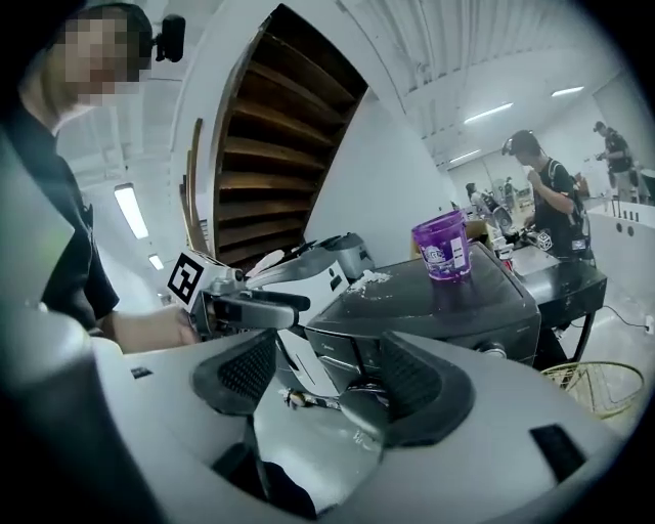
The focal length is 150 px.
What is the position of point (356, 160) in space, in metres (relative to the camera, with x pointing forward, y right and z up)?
(1.465, 0.301, 1.032)

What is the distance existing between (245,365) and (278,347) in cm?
90.9

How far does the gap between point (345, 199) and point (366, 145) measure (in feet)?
2.009

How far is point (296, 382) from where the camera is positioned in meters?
0.825

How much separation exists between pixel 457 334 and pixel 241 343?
30.7cm

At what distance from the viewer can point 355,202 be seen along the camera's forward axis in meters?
1.619

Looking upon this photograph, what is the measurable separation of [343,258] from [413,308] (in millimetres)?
989

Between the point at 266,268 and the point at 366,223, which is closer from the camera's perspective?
the point at 266,268

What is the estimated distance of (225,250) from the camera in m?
1.460

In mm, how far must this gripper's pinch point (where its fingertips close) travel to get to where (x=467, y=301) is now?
342

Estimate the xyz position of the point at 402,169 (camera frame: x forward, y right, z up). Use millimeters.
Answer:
(1292, 719, 853)

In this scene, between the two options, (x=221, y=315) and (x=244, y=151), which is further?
(x=244, y=151)

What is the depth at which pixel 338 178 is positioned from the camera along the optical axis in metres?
1.633

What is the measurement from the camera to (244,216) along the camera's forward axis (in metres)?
1.260

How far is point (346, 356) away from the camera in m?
0.370

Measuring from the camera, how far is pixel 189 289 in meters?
0.160

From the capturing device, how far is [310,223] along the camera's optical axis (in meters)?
2.035

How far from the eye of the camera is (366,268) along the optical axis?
1.420 m

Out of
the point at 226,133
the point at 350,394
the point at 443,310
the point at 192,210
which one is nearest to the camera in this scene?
the point at 443,310

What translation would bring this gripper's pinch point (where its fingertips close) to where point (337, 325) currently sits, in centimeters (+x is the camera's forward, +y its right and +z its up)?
(30.8, 3.3, -13.9)

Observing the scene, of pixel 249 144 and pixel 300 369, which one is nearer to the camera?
pixel 300 369

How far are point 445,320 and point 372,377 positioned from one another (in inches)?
9.31

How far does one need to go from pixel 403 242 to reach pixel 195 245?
208.1 centimetres

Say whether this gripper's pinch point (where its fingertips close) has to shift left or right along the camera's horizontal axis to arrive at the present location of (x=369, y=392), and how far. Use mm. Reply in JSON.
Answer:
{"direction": "right", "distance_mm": 111}

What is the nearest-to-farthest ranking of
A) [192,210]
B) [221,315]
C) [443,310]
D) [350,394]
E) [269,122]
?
[221,315] < [443,310] < [350,394] < [269,122] < [192,210]

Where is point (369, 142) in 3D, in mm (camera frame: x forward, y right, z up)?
(1340, 427, 1175)

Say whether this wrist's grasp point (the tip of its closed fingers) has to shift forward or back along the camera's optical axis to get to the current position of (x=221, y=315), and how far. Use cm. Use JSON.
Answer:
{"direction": "forward", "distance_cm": 5.8}
